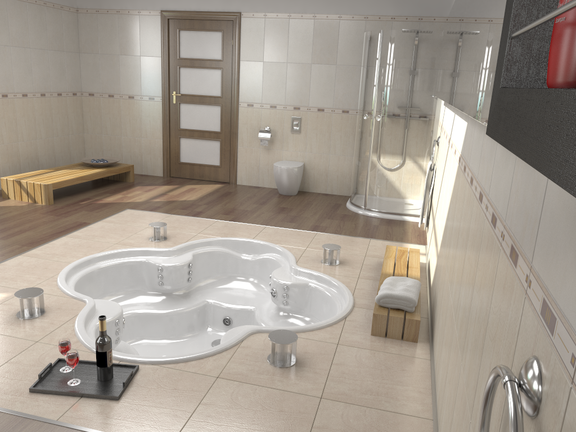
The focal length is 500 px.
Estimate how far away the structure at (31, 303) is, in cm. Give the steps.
Opposite edges: (29, 287), (29, 319)
Real span ≈ 18.0 cm
Apparent span = 319 - 287 = 32 px
Distance = focal length · real span / apparent span = 500 · 18.0 / 32 = 281.2 cm
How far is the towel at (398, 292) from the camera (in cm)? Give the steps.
Opposite edges: (379, 288), (418, 297)
Real span ≈ 24.0 cm
Apparent span = √((418 - 379)² + (297 - 288)²) = 40 px
Distance = focal length · real span / apparent span = 500 · 24.0 / 40 = 300.0 cm
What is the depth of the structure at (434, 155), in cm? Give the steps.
Opposite edges: (437, 137), (431, 170)
Real span ≈ 30.9 cm
Apparent span = √((437 - 431)² + (170 - 137)²) = 34 px
Distance = focal length · real span / apparent span = 500 · 30.9 / 34 = 454.4 cm
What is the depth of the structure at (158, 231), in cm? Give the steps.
Opposite edges: (158, 221), (158, 241)
Real span ≈ 16.8 cm
Apparent span = 241 - 221 = 20 px
Distance = focal length · real span / apparent span = 500 · 16.8 / 20 = 420.0 cm
